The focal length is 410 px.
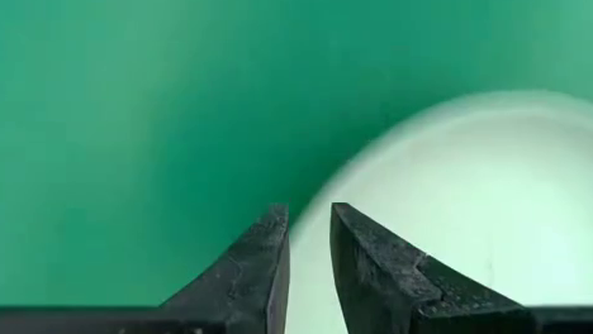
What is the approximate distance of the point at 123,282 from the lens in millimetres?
160

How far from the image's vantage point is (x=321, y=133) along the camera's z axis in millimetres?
178

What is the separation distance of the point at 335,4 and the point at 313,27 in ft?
0.046

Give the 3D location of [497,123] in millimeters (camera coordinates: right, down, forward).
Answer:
(91, -20, 191)

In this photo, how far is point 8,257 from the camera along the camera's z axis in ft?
0.484

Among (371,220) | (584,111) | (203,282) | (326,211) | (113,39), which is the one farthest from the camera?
(584,111)

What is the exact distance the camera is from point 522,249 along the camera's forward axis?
8.10 inches

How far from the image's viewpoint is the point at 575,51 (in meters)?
0.211

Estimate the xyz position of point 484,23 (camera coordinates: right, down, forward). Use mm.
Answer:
(89, -68, 196)

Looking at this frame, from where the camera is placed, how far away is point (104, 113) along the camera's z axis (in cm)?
15.3

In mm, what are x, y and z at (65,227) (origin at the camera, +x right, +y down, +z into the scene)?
(-88, 23, 152)

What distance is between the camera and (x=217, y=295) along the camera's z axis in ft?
0.198

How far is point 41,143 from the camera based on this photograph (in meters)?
0.148

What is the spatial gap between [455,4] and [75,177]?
0.595 feet

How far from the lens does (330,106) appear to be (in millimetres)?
178

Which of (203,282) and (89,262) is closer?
(203,282)

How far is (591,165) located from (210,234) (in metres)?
0.185

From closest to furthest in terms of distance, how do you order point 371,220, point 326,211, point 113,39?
point 371,220 < point 113,39 < point 326,211

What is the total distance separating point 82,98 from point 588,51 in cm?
24.0

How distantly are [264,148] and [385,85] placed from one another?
0.062m

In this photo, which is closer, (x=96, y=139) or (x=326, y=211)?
(x=96, y=139)

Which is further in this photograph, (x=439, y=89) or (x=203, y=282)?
(x=439, y=89)

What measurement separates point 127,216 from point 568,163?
0.203 m
